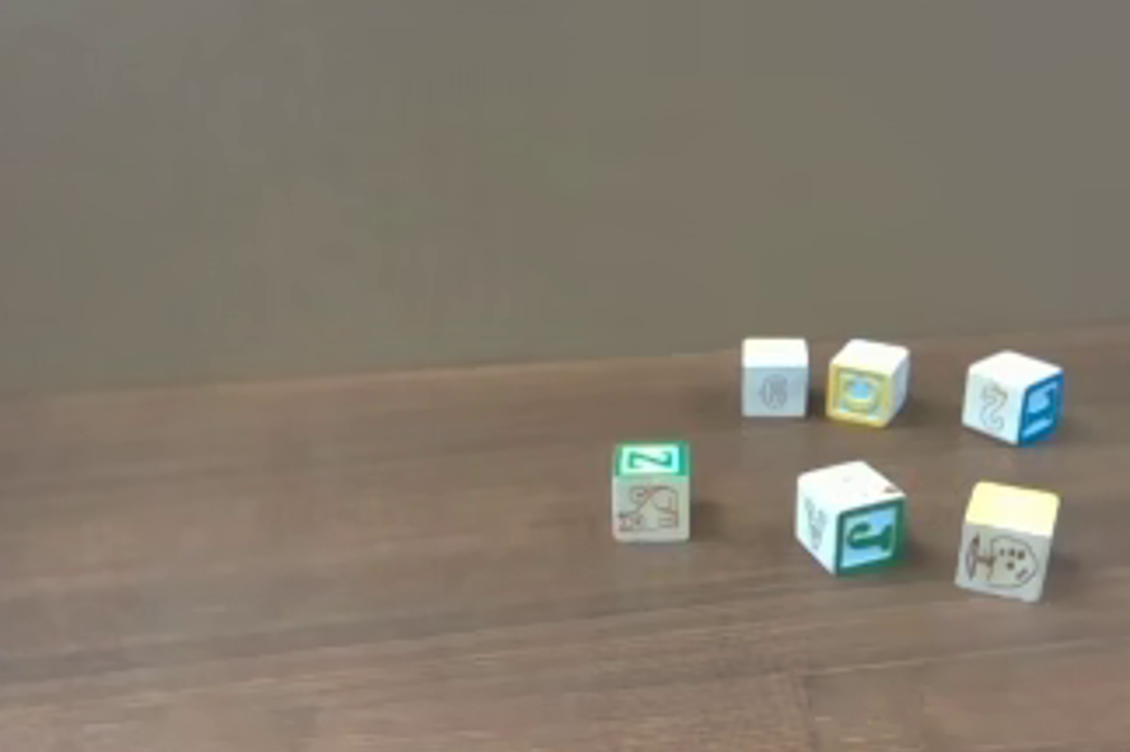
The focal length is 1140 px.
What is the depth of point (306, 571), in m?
0.454
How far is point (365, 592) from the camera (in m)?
0.439
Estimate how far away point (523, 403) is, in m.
0.582
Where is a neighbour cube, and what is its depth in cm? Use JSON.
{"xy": [848, 498], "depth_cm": 42.7}
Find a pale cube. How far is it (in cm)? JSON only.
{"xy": [1012, 515], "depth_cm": 40.8}
